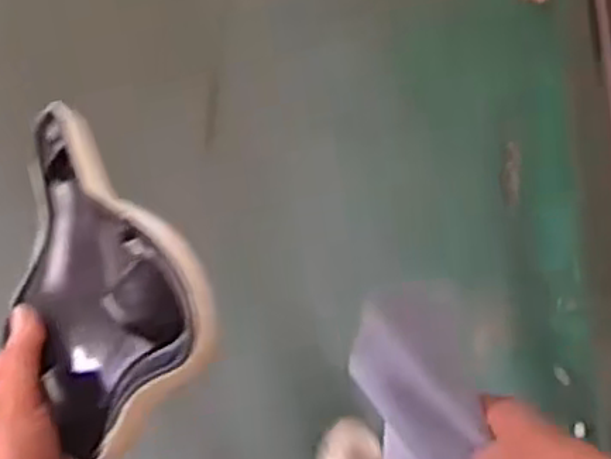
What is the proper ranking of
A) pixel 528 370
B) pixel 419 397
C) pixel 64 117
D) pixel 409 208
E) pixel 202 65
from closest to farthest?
1. pixel 64 117
2. pixel 419 397
3. pixel 528 370
4. pixel 409 208
5. pixel 202 65

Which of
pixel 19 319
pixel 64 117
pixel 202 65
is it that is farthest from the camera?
pixel 202 65

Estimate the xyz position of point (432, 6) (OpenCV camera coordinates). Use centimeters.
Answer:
(24.4, -43.1, 180.0)

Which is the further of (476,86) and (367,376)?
(476,86)

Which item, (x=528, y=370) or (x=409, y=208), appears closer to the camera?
(x=528, y=370)

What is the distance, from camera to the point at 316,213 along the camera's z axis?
1.854 m

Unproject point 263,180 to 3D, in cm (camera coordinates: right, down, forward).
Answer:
(-8.7, -10.1, 187.5)

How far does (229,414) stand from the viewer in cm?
153.5

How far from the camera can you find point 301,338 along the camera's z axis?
1.586 metres

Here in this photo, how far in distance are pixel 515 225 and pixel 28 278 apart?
1147mm

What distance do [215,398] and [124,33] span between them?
0.808 m

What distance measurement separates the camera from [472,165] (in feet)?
5.597

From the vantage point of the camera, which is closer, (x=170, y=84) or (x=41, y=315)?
(x=41, y=315)

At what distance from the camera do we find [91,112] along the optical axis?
187.9 cm

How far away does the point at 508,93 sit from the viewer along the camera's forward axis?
172.5 cm

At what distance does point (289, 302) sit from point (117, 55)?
67.0 cm

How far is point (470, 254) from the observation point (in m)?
1.601

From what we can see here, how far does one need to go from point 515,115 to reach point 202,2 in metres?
0.674

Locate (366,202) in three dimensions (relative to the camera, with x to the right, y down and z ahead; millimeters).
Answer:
(117, -52, 1796)

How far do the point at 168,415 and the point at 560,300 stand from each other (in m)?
0.672

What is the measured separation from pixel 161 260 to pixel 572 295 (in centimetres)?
118.2

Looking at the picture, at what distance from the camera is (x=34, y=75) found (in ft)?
6.100

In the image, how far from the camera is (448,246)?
1.633m
